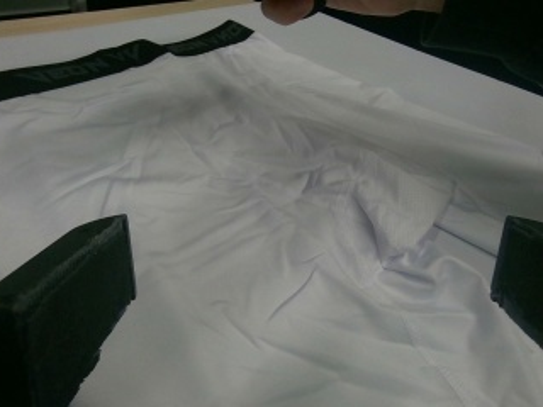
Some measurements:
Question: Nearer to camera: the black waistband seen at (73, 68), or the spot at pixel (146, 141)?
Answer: The spot at pixel (146, 141).

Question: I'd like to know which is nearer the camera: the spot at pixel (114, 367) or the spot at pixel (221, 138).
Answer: The spot at pixel (114, 367).

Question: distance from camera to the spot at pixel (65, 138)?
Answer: ~24.0 cm.

